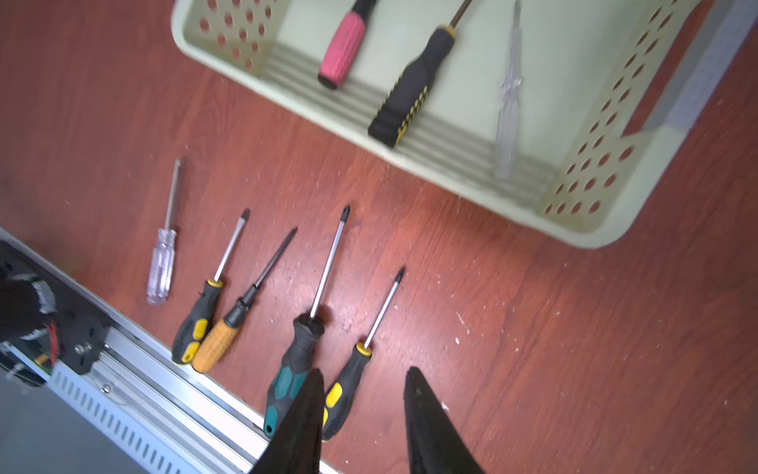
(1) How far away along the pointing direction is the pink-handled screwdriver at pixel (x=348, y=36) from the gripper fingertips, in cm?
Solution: 19.4 cm from the fingertips.
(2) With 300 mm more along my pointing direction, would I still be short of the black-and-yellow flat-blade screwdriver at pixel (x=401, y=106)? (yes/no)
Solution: No
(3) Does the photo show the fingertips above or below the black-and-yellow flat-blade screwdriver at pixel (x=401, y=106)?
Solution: The fingertips appear below the black-and-yellow flat-blade screwdriver at pixel (x=401, y=106) in the photo.
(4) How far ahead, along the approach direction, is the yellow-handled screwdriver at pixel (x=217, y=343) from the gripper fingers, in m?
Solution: About 0.118 m along the axis.
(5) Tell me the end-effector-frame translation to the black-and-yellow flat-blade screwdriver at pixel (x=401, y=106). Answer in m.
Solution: Move the gripper 0.023 m right, 0.079 m up and 0.158 m forward.
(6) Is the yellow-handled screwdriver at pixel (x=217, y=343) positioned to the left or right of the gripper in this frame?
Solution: Pretty sure it's left.
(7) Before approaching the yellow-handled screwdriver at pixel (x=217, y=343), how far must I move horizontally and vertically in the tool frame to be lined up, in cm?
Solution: Aligning the claw with the yellow-handled screwdriver at pixel (x=217, y=343) in the tool frame takes 14.5 cm left and 11.0 cm down.
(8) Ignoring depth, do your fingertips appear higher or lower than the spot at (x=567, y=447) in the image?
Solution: In the image, the fingertips appear higher than the spot at (x=567, y=447).
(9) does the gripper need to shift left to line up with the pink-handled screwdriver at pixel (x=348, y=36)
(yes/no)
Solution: Yes
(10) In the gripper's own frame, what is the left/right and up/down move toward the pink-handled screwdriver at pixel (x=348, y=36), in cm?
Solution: Aligning the claw with the pink-handled screwdriver at pixel (x=348, y=36) in the gripper frame takes 1.8 cm left and 12.5 cm up.
